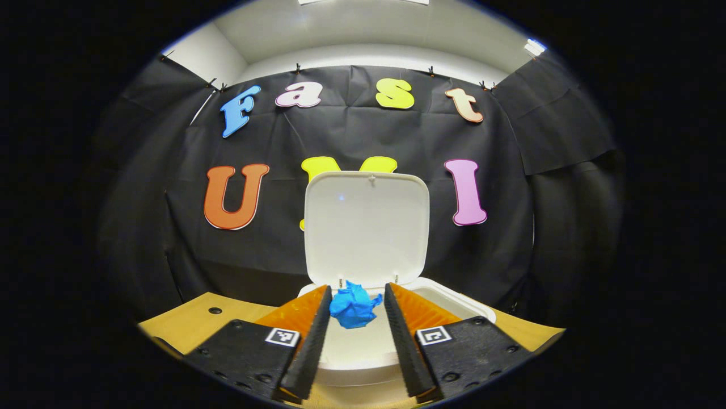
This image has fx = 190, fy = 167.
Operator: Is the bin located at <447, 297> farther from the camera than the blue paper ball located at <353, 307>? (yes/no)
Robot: Yes
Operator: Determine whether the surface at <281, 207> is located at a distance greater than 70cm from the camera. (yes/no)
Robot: No
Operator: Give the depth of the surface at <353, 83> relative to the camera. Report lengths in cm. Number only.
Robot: 63.8
